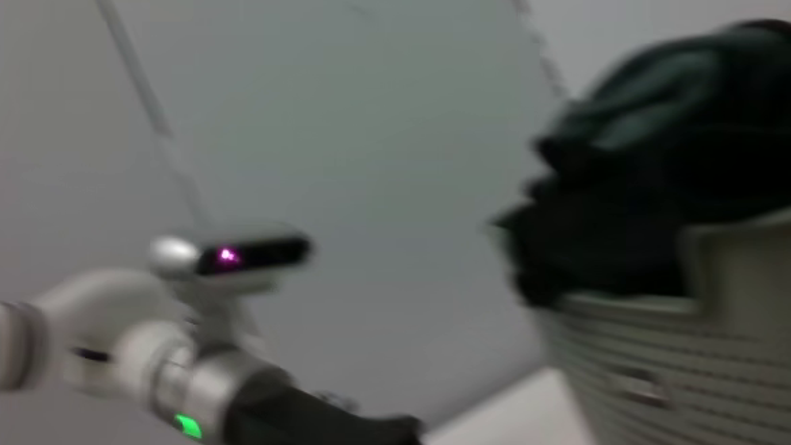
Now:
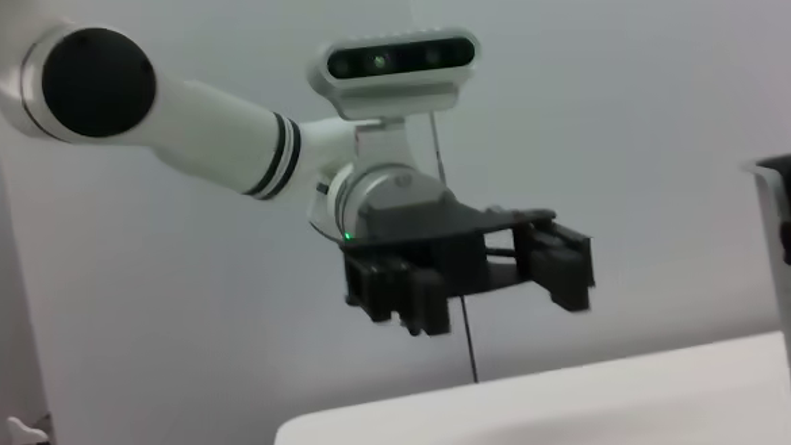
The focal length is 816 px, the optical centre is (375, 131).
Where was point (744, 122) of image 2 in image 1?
[501, 184]
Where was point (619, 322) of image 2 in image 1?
[450, 400]
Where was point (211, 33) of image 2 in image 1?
out of view
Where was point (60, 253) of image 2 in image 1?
out of view
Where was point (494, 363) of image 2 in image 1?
out of view
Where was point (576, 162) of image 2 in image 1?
[369, 262]
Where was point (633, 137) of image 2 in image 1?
[412, 224]
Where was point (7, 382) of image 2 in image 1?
out of view
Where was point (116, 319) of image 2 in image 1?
out of view
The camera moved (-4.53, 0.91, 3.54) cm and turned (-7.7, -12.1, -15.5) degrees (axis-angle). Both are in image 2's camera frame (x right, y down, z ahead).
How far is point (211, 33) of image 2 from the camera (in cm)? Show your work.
In image 1: out of view, so can't triangulate
Estimated depth ≈ 73.7 cm
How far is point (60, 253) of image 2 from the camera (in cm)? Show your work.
In image 1: out of view, so can't triangulate
Estimated depth ≈ 73.0 cm
